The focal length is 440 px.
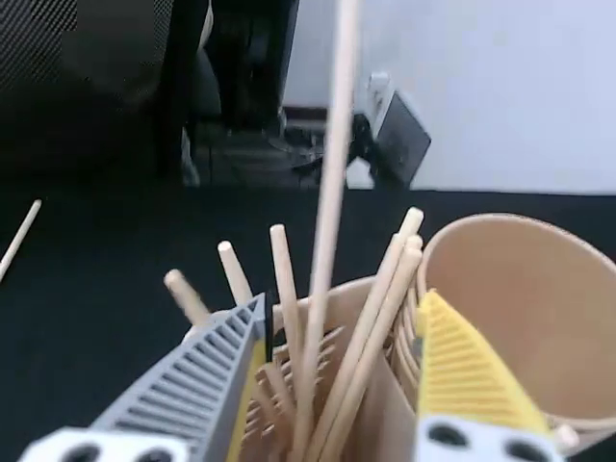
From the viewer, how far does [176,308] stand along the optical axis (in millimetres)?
333

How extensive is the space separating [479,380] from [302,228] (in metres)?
0.331

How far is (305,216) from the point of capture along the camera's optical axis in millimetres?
432

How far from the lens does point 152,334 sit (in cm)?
31.4

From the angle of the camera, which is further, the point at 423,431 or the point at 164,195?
the point at 164,195

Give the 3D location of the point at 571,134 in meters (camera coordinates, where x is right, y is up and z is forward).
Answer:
(0.571, 0.191, 0.917)

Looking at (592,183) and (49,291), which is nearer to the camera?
(49,291)

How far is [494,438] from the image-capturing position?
0.073m

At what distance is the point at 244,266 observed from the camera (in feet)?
1.225

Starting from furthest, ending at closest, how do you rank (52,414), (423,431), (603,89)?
(603,89) > (52,414) > (423,431)

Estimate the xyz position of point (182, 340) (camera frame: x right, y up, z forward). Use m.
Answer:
(-0.083, -0.082, 0.315)

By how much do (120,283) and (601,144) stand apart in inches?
36.27

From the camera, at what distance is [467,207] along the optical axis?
48.9 cm

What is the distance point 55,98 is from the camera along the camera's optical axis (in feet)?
1.294

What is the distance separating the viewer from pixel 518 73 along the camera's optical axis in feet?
3.410

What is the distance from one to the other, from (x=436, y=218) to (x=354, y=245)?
108 mm

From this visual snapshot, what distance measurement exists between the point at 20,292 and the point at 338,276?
24.5cm

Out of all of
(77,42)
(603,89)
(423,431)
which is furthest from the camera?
(603,89)

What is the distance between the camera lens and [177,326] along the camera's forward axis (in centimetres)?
32.2

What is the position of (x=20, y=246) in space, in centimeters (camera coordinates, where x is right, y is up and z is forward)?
(-21.9, -1.7, 34.7)

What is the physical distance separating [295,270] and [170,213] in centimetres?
12.7

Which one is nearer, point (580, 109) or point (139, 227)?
point (139, 227)

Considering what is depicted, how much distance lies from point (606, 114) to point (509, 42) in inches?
12.65
